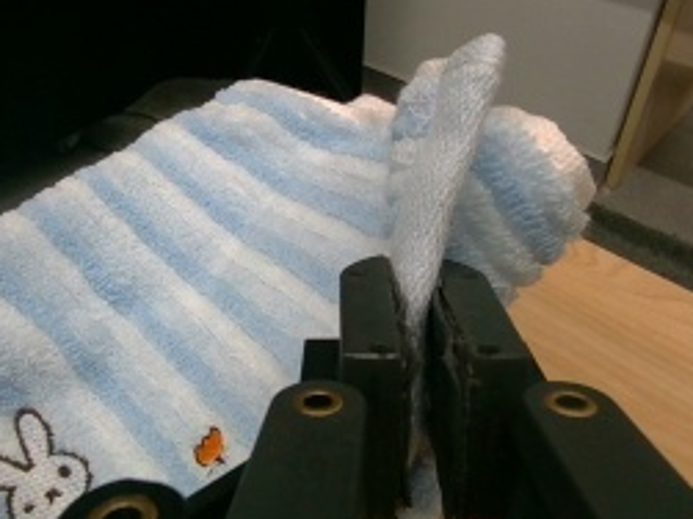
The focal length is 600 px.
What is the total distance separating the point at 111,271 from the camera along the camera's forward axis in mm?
160

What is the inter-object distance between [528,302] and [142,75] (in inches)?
51.23

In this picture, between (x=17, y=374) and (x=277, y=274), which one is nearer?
(x=17, y=374)

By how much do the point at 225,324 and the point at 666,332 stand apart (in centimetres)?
28.0

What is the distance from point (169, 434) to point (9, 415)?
0.037 meters

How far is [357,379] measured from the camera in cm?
7.8

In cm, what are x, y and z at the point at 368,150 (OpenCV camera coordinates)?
(0.7, -3.2, 17.7)

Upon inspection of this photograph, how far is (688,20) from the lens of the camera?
111.1 cm

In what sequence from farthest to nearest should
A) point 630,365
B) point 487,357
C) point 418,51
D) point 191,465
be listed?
point 418,51 → point 630,365 → point 191,465 → point 487,357

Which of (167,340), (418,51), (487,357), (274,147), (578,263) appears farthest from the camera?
(418,51)

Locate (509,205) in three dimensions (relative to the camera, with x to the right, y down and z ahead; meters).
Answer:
(0.034, -0.011, 0.126)

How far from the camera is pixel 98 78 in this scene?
1351mm

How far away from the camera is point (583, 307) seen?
347 mm

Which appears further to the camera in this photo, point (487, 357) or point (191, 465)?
point (191, 465)

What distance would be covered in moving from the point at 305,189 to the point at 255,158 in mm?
19

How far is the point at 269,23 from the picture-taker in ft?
4.506

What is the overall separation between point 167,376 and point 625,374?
0.849 feet

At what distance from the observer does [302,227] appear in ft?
0.548

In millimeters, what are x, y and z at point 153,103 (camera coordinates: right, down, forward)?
(-472, -382, 1481)

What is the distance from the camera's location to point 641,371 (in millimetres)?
313

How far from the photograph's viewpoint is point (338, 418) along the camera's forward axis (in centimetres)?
6.7

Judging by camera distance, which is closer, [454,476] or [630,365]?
[454,476]

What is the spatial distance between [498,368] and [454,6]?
4.796 feet
